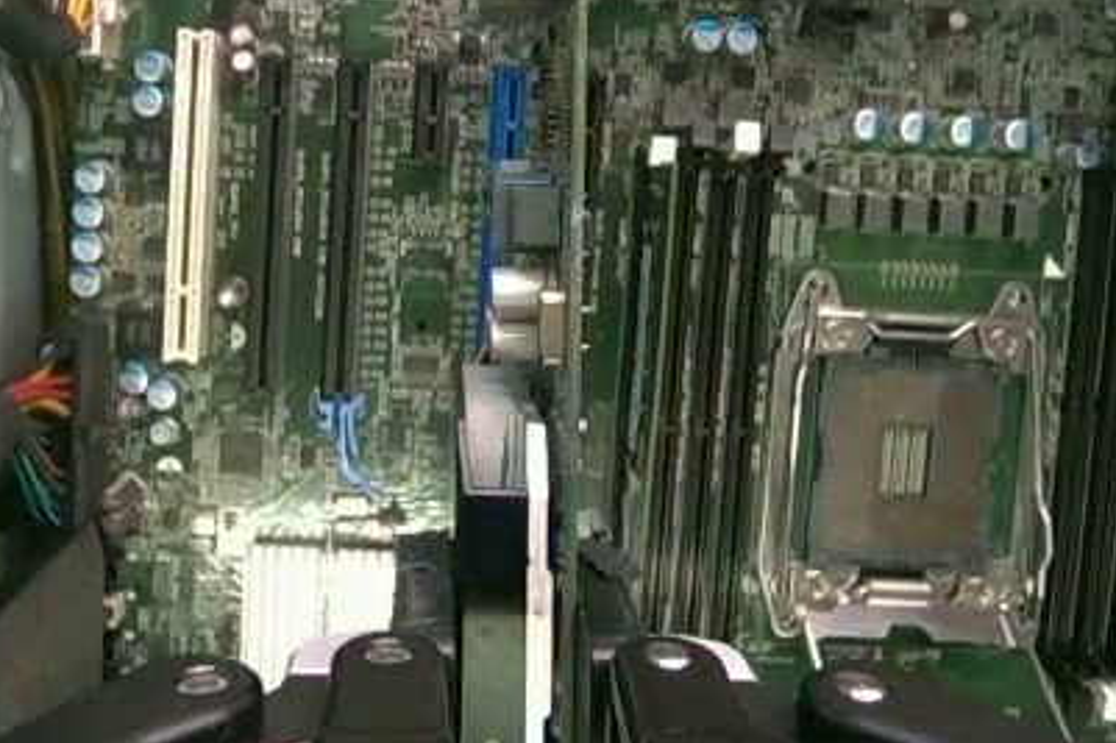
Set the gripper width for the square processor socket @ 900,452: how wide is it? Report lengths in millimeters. 78 millimeters
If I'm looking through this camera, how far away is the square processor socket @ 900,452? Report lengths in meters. 0.302 meters
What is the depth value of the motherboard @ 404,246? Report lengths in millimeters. 296 millimeters
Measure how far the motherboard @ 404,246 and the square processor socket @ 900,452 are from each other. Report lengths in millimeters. 148 millimeters
